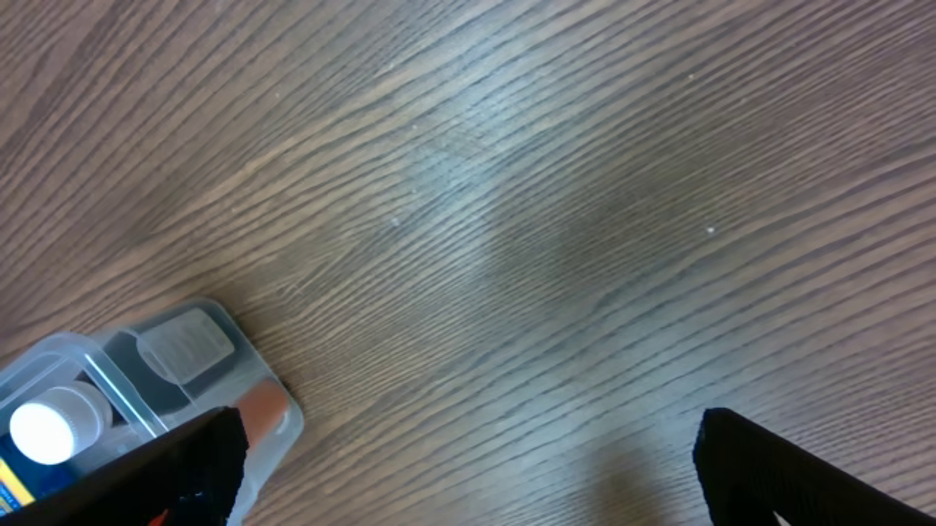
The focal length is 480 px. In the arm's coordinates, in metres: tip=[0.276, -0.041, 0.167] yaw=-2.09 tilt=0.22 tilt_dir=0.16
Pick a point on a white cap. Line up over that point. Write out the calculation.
White cap: at (63, 418)
Going straight down, the gripper lands at: (509, 242)
Error right in the picture ~ -0.180 m
Error up in the picture ~ -0.059 m
Picture right, in the arm's axes = (cos(yaw), sin(yaw)) = (cos(-2.09), sin(-2.09)) = (-0.496, -0.868)
Picture up, in the arm's axes = (-sin(yaw), cos(yaw)) = (0.868, -0.496)
Move = error right * picture right + error up * picture up = -0.180 * (-0.496, -0.868) + (-0.059) * (0.868, -0.496) = (0.038, 0.186) m
New position = tip + move = (0.276, -0.041) + (0.038, 0.186) = (0.314, 0.145) m
Distance to move = sqrt(0.038**2 + 0.186**2) = 0.190 m
Lined up to begin with (within 0.02 m)? 0.190 >= 0.02, so no
